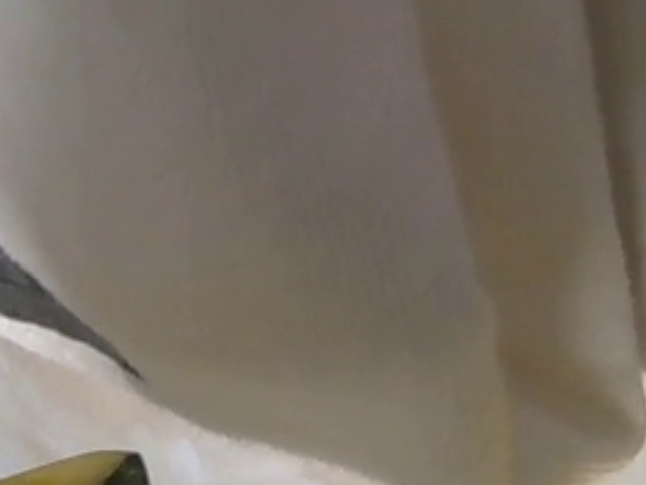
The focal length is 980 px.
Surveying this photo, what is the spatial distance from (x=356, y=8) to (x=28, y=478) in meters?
0.050

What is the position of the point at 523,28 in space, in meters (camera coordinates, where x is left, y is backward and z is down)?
(-0.015, -0.070, -0.016)

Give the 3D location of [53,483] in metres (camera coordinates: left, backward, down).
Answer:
(0.023, -0.088, 0.020)

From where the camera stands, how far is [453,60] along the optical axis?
7.3 cm

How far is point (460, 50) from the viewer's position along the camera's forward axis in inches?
2.85

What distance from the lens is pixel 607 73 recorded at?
0.069 metres

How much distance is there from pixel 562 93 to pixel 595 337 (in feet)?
0.074

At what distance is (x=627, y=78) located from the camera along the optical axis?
0.224ft

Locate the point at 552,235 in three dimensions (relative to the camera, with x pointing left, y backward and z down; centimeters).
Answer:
(-1.9, -7.8, -0.1)

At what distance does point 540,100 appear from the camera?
2.85 inches

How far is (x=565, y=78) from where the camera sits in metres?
0.071

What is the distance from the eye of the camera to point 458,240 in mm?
80

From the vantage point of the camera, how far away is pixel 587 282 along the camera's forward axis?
7.9 centimetres

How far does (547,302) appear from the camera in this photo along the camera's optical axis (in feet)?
0.267
